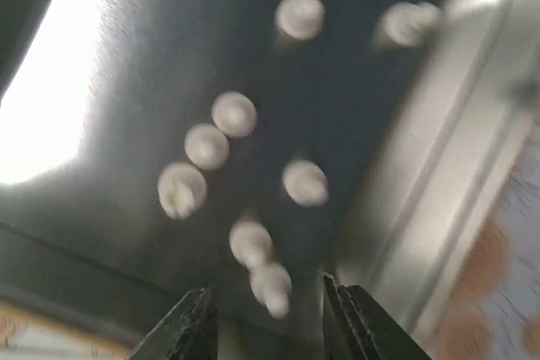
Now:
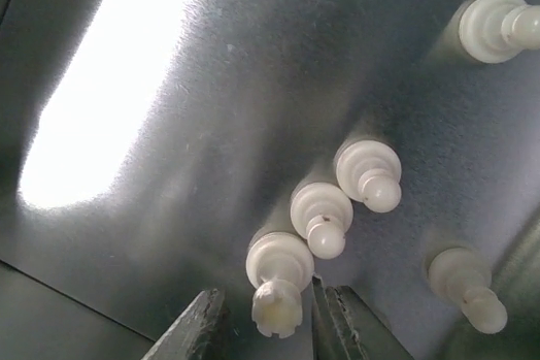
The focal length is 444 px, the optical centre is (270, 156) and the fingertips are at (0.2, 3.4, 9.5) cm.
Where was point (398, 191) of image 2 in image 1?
[254, 123]
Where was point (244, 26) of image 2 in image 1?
[142, 25]
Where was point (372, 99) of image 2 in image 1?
[231, 67]
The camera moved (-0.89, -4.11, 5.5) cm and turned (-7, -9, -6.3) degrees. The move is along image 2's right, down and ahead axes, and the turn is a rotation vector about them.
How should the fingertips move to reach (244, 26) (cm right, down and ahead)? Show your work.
In image 1: (142, 25)
Lens distortion: small
With the camera's turn undone = (142, 25) rotated by (7, 9, 6.3) degrees = (229, -41)
Disparity in y = -41 − 26 = -67 px
Pixels from centre = -41 − 156 = -197 px
Depth = (focal length × move down − pixels from centre × move ahead) / disparity = (444 × (-4.11) − (-197) × 5.5) / (-67) = (-1824.84 − (-1083.5)) / (-67) = -741.34 / (-67) = 11.1 cm
Right of the camera = (x − centre x) × depth / focal length = (244 − 270) × 11.1 / 444 = -0.6 cm
Down from the camera = (y − centre y) × depth / focal length = (26 − 156) × 11.1 / 444 = -3.2 cm
From the fingertips = (right, down, depth) − fingertips = (-0.6, -3.2, 11.1) − (0.2, 3.4, 9.5) = (-0.8, -6.6, 1.6) cm
Would closing now pinch that exact spot? no
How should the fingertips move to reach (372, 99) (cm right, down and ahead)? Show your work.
In image 1: (231, 67)
Lens distortion: small
With the camera's turn undone = (231, 67) rotated by (7, 9, 6.3) degrees = (314, 9)
Disparity in y = 9 − 99 = -90 px
Pixels from centre = 9 − 156 = -147 px
Depth = (focal length × move down − pixels from centre × move ahead) / disparity = (444 × (-4.11) − (-147) × 5.5) / (-90) = (-1824.84 − (-808.5)) / (-90) = -1016.34 / (-90) = 11.3 cm
Right of the camera = (x − centre x) × depth / focal length = (372 − 270) × 11.3 / 444 = 2.6 cm
Down from the camera = (y − centre y) × depth / focal length = (99 − 156) × 11.3 / 444 = -1.5 cm
From the fingertips = (right, down, depth) − fingertips = (2.6, -1.5, 11.3) − (0.2, 3.4, 9.5) = (2.4, -4.9, 1.8) cm
Would closing now pinch that exact spot? no
